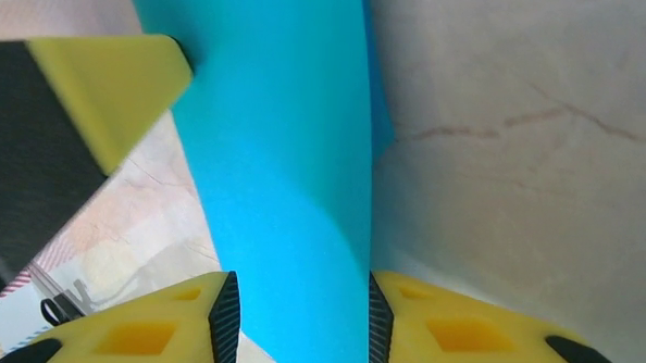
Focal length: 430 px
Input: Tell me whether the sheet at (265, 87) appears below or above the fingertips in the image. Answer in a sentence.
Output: The sheet at (265, 87) appears above the fingertips in the image.
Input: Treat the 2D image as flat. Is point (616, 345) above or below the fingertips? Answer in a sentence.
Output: Point (616, 345) appears below the fingertips in the 2D image.
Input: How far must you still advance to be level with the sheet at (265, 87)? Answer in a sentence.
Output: It's 1.5 in.
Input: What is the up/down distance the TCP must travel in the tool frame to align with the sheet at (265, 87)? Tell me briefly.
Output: Should be 1.3 in up.
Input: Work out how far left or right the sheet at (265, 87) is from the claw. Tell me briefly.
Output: About 0.3 in left.
